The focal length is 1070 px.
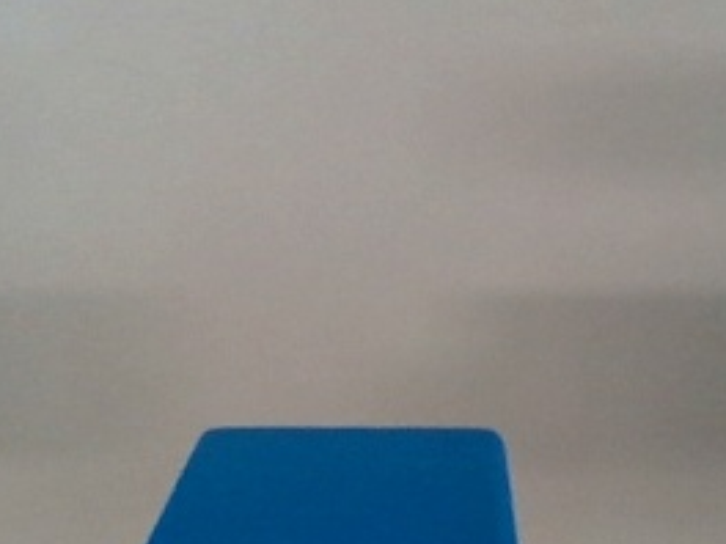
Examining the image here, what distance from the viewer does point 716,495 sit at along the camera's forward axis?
0.359m

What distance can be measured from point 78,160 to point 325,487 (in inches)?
8.48

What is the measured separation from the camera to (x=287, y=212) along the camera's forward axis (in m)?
0.344

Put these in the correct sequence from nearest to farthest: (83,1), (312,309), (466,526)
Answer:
(466,526) → (83,1) → (312,309)

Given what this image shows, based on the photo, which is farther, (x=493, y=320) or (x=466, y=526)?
(x=493, y=320)

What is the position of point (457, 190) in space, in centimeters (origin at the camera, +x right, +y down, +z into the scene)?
(3.0, -2.5, 33.7)

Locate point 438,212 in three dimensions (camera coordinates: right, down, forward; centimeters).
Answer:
(2.4, -1.9, 33.9)

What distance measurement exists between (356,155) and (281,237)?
36mm

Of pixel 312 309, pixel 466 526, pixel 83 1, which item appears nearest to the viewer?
pixel 466 526

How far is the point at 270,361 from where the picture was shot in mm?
358

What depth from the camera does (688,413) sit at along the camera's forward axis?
35.1 cm

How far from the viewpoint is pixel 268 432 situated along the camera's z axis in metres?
0.178

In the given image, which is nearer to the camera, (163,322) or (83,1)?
(83,1)

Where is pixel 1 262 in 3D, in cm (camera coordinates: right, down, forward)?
(-11.9, -0.3, 35.6)

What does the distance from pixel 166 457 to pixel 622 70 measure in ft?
0.656

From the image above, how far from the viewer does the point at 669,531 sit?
1.195ft

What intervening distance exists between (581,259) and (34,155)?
178 millimetres

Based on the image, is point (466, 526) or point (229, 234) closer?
point (466, 526)

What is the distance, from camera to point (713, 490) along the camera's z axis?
0.358 meters

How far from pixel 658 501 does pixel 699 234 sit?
95mm

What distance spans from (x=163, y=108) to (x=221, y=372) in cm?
8.9

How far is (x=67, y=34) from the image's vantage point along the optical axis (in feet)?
1.094

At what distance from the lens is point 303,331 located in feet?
1.163
